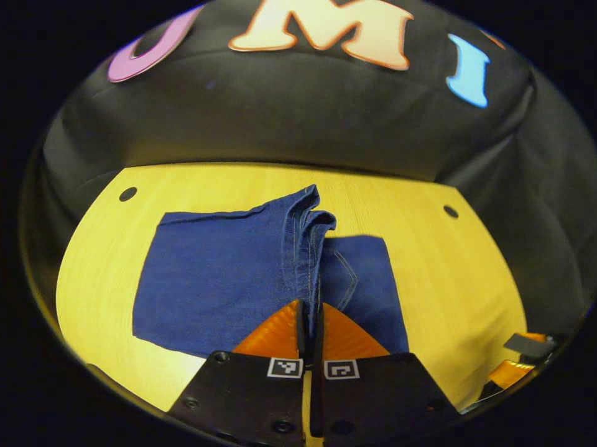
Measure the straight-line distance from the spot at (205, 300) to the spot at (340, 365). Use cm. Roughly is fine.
Roughly 19cm in a straight line.
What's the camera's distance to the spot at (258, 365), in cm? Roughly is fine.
The camera is 7cm from the spot at (258, 365).
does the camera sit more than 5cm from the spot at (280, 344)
Yep
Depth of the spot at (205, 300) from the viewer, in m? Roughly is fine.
The spot at (205, 300) sits about 0.21m away.
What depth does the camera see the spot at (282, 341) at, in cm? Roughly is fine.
Its depth is about 9cm.
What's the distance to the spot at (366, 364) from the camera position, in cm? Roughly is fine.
It's 6cm away.
